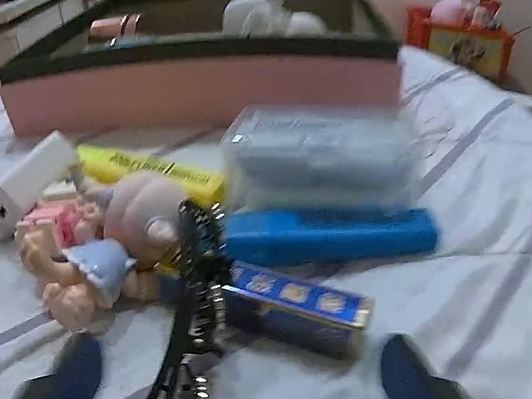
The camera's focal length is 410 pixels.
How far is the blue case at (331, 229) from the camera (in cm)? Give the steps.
Real span ≈ 2.3 cm
Edges: (330, 208), (333, 263)
Apparent span = √((333 − 330)² + (263 − 208)²) = 55 px
Distance from the camera = focal length × real span ÷ apparent span = 410 × 2.3 ÷ 55 = 17.1 cm
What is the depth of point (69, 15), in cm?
111.6
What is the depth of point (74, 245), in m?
0.152
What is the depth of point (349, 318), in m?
0.126
